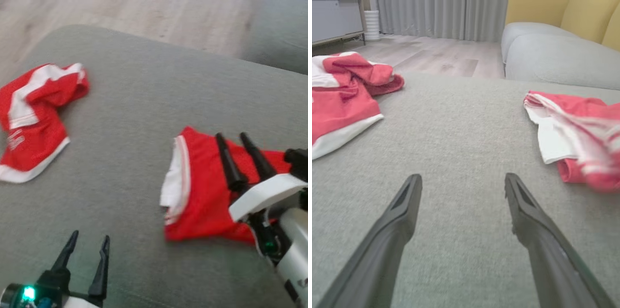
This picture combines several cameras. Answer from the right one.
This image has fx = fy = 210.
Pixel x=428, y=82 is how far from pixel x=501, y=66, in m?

My estimate is 1.890 metres.

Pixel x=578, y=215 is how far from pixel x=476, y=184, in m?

My estimate is 0.090 metres.

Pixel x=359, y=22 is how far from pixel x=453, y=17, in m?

My estimate is 1.479 metres.

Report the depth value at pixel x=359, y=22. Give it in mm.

Close to 2435 millimetres.

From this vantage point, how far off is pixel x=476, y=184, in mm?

Somewhere near 194 millimetres.

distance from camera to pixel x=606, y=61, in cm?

Close to 74.1 centimetres.

